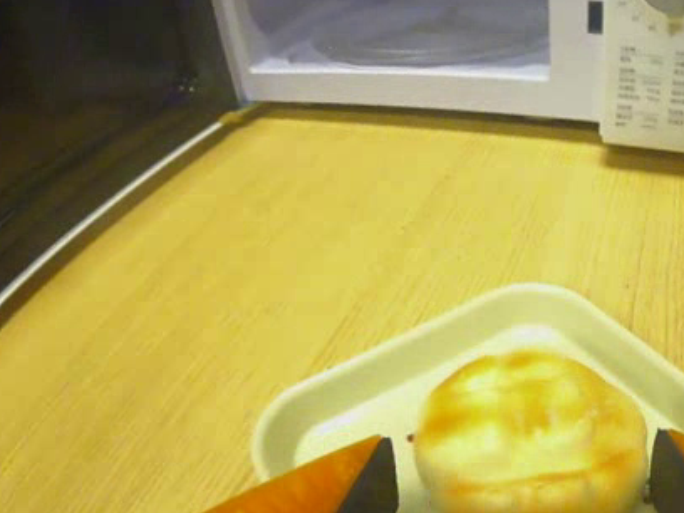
From where the picture was taken, the wooden table @ x=445, y=225 is about 31.0cm away.
Looking at the round golden bun @ x=532, y=451 and the spot at pixel x=108, y=4, the camera sits closer to the round golden bun @ x=532, y=451.
The difference in camera distance, the white square plate @ x=495, y=305 minus the spot at pixel x=649, y=373, is 5.0cm.
The spot at pixel x=158, y=448 has a depth from the camera of 23.6cm.
